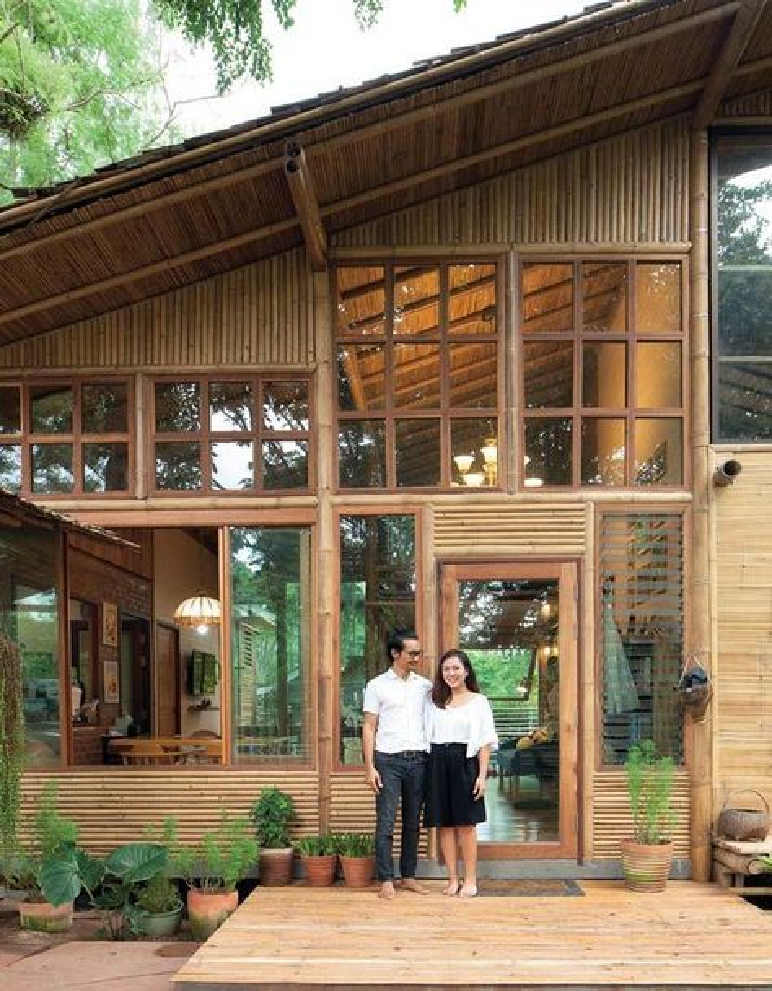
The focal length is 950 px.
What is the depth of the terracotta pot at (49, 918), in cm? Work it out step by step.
Edge pixels: (18, 915), (73, 919)
Real size ≈ 30.6 cm
Size in pixels = √((73 − 18)² + (919 − 915)²) = 55 px
Depth = focal length × real size / size in pixels = 950 × 30.6 / 55 = 528.5 cm
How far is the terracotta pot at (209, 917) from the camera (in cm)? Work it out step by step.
Edge pixels: (203, 890), (203, 941)
Real size ≈ 27.9 cm
Size in pixels = 941 − 890 = 51 px
Depth = focal length × real size / size in pixels = 950 × 27.9 / 51 = 519.7 cm
